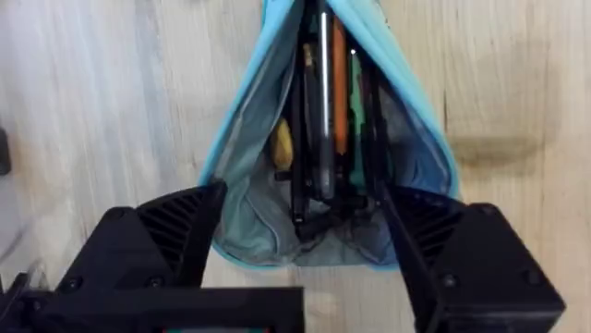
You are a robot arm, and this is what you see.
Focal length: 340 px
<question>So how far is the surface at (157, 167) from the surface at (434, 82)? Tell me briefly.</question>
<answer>Roughly 24.4 centimeters.</answer>
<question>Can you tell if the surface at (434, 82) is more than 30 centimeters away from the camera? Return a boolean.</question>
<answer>false</answer>
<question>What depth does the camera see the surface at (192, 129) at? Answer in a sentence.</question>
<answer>I'd say 29.5 centimeters.</answer>
